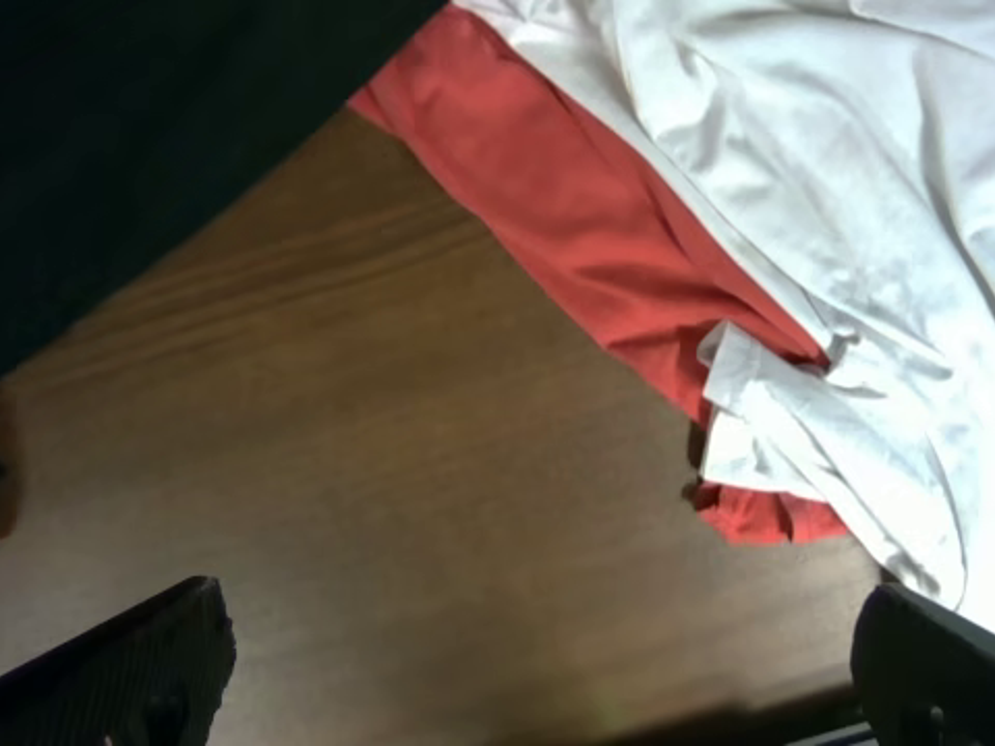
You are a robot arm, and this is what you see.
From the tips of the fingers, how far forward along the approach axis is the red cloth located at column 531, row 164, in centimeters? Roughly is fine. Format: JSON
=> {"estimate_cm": 25}
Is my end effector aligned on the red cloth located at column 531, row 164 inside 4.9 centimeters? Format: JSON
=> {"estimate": true}
